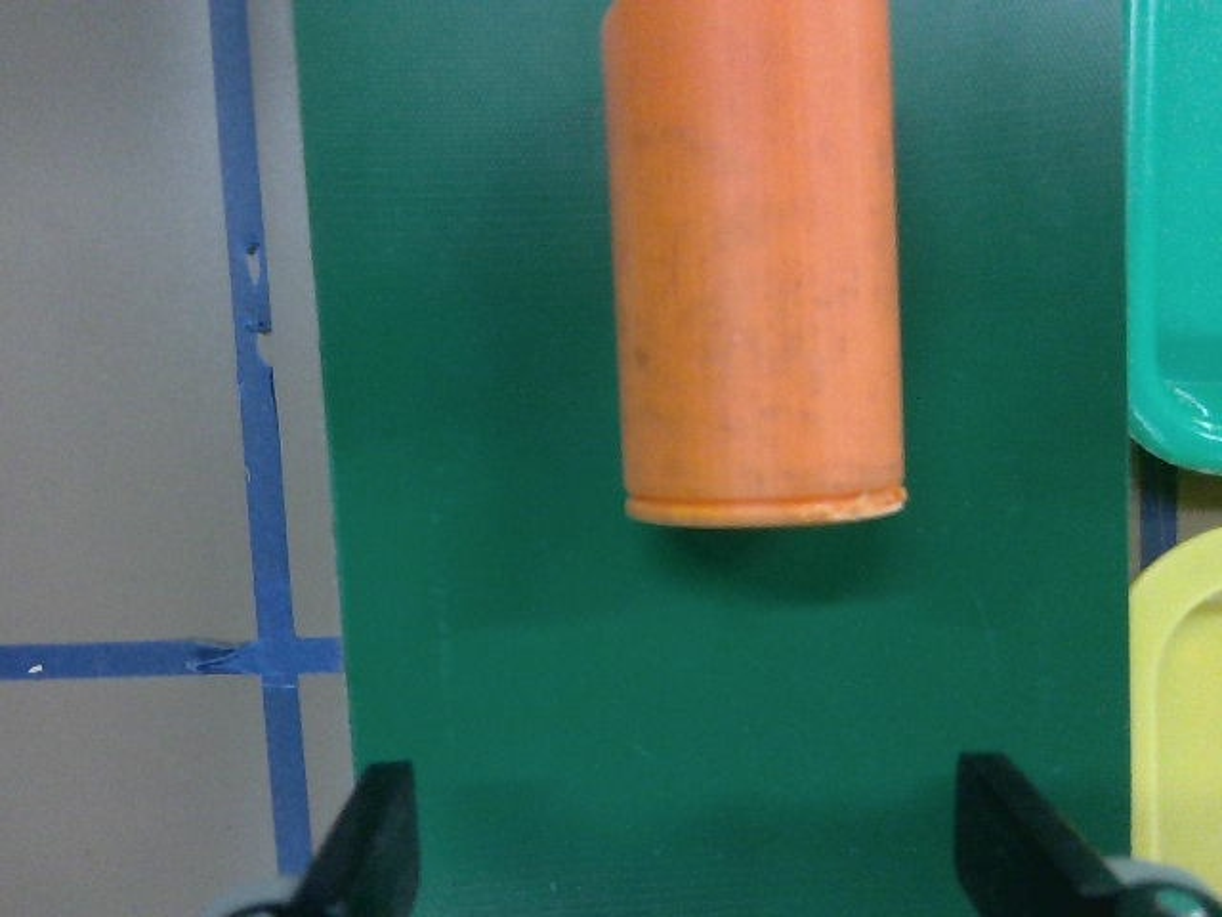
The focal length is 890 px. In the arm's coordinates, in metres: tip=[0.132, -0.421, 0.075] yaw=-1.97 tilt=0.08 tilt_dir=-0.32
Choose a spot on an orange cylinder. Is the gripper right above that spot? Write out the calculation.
Orange cylinder: pixel (749, 106)
Spot straight below the gripper: (676, 755)
Gap right in the image ≈ 0.011 m
Gap up in the image ≈ 0.110 m
Image right, in the arm's axes = (cos(yaw), sin(yaw)) = (cos(-1.97), sin(-1.97)) = (-0.389, -0.921)
Image up, in the arm's axes = (-sin(yaw), cos(yaw)) = (0.921, -0.389)
Move = gap right × image right + gap up × image up = 0.011 × (-0.389, -0.921) + 0.110 × (0.921, -0.389) = (0.097, -0.053) m
Target = tip + move = (0.132, -0.421) + (0.097, -0.053) = (0.229, -0.474) m
Length of the move = √(0.097² + (-0.053)²) = 0.111 m
Lined up (within 0.02 m)? 0.111 ≥ 0.02, so no
